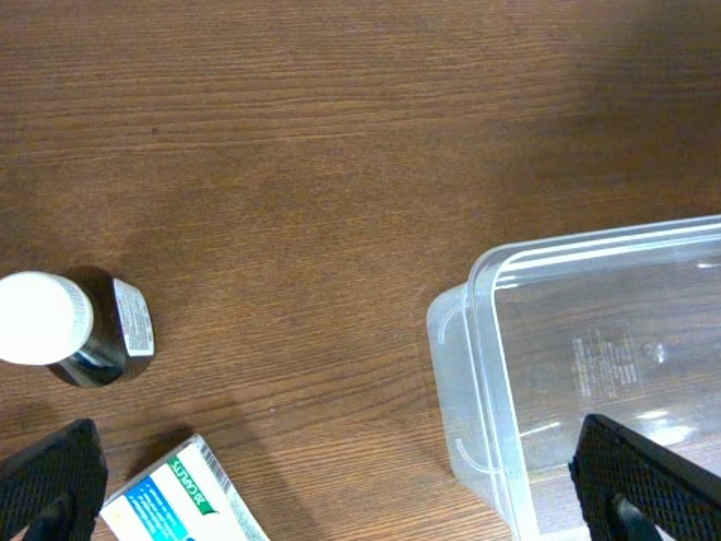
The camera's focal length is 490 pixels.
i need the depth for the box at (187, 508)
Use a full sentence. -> The distance from the camera to the box at (187, 508) comes out to 8.6 inches.
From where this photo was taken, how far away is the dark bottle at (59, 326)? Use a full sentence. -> The distance between the lens and the dark bottle at (59, 326) is 6.1 inches.
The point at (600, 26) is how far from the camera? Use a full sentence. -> The distance from the camera to the point at (600, 26) comes out to 13.8 inches.
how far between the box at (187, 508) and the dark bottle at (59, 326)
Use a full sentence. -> Taking depth into account, the box at (187, 508) and the dark bottle at (59, 326) are 4.4 inches apart.
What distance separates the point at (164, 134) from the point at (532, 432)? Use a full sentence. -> The distance separating the point at (164, 134) and the point at (532, 432) is roughly 10.9 inches.
